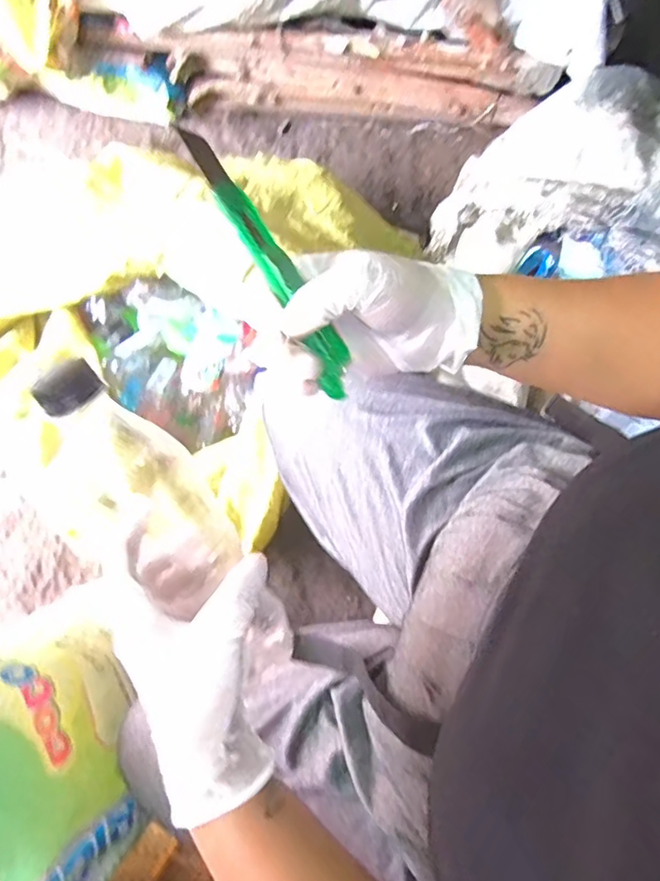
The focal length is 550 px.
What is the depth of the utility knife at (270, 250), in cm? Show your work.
Edge pixels: (197, 134), (344, 395)
Physical span parallel to the image plane ~ 17.1 cm
Span in the image = sqrt((344 - 197)**2 + (395 - 134)**2) = 300 px
Distance from the camera = focal length * physical span / span in the image = 550 * 17.1 / 300 = 31.4 cm
